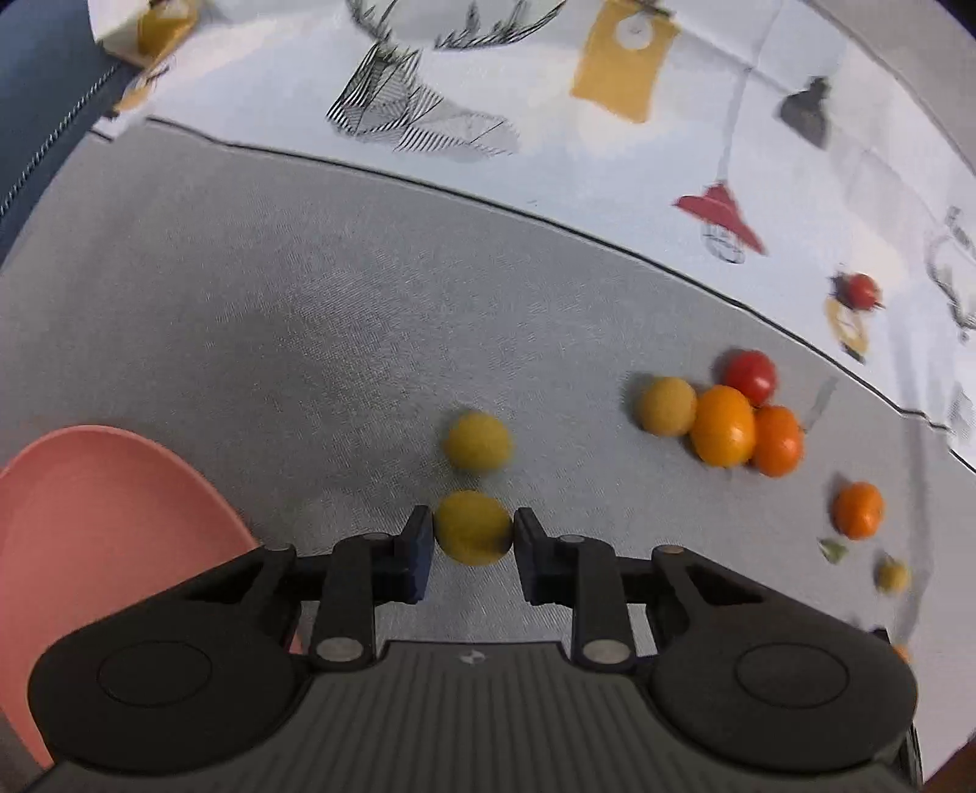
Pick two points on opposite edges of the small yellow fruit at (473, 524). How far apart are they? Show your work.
True span ≈ 2.4 cm
Edge pixels: (473, 490), (473, 566)
Apparent span = 566 - 490 = 76 px
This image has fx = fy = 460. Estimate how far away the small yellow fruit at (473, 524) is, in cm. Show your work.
Depth = focal length × true span / apparent span = 460 × 2.4 / 76 = 14.5 cm
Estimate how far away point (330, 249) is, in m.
0.211
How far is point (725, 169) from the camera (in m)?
0.271
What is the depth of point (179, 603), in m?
0.061
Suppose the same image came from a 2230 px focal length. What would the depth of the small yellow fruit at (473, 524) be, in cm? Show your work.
Depth = focal length × true span / apparent span = 2230 × 2.4 / 76 = 70.4 cm
